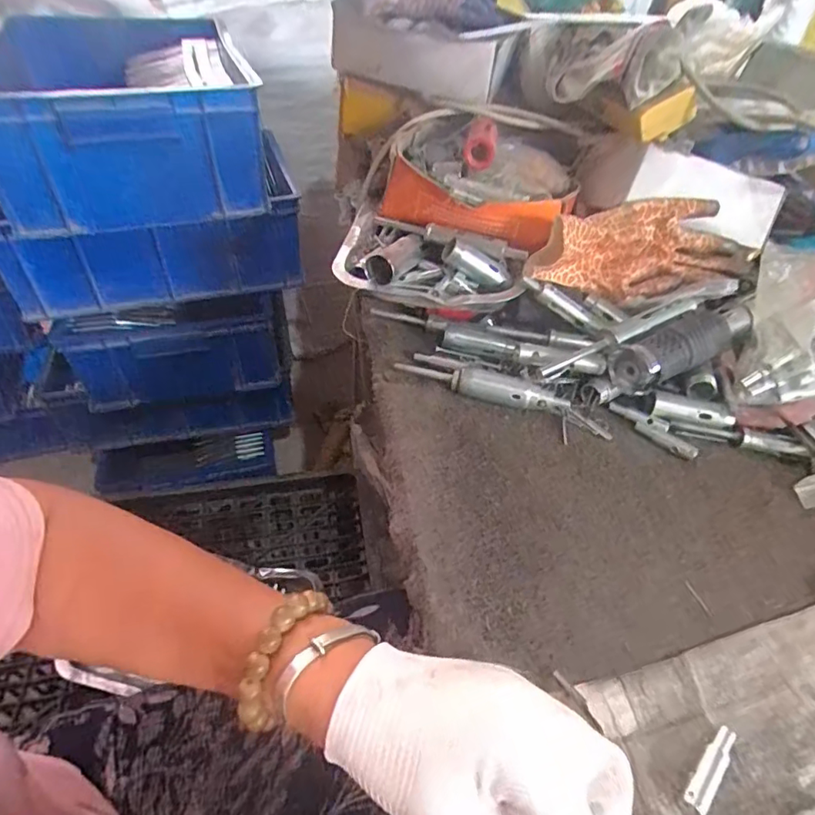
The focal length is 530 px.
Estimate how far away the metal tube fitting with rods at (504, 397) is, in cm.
46.2
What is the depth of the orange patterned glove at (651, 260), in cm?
50.3
